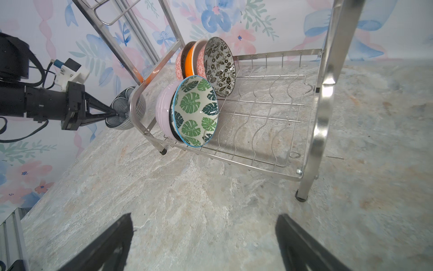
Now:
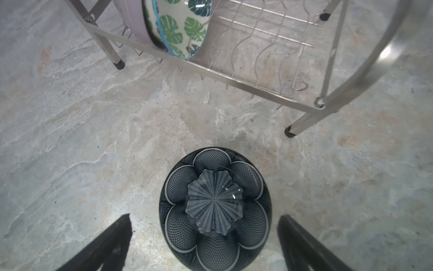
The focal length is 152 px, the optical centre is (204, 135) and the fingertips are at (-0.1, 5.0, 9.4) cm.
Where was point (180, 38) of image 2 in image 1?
[198, 131]
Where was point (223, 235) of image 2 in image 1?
out of view
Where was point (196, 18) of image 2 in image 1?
[209, 117]
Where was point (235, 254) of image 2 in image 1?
out of view
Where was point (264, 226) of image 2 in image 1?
out of view
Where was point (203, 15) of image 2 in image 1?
[213, 114]
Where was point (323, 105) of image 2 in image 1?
[301, 174]
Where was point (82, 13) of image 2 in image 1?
[143, 129]
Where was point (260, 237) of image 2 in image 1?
out of view
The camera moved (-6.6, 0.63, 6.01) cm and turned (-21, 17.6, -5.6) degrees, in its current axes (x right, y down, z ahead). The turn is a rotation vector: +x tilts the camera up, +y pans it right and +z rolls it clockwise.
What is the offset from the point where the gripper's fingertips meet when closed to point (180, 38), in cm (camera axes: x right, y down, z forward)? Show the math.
In image 1: (198, 131)
Lens distortion: small
Corrected for the turn = (198, 131) rotated by (21, -17.6, 5.6) degrees = (149, 66)
Shift in x = 149 - 180 = -31 px
Pixels from centre = 149 - 204 = -55 px
Depth = (focal length * move right - pixels from centre * move ahead) / shift = (152 * (-6.6) - (-55) * 6.01) / (-31) = (-1003.2 - (-330.55)) / (-31) = -672.65 / (-31) = 21.7 cm
Right of the camera: about -3.4 cm
Down from the camera: about -13.0 cm
From the fingertips = (right, down, depth) - fingertips = (-3.4, -13.0, 21.7) - (-0.1, 5.0, 9.4) = (-3.3, -18.0, 12.3) cm
Between the fingers? no
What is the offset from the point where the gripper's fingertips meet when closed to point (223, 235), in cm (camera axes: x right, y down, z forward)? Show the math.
In image 1: out of view, so can't triangulate
Depth: about 18.3 cm
Right of the camera: about 2.3 cm
Down from the camera: about 11.3 cm
From the fingertips = (right, down, depth) - fingertips = (2.3, 11.3, 18.3) - (-0.1, 5.0, 9.4) = (2.4, 6.3, 8.9) cm
Between the fingers? no
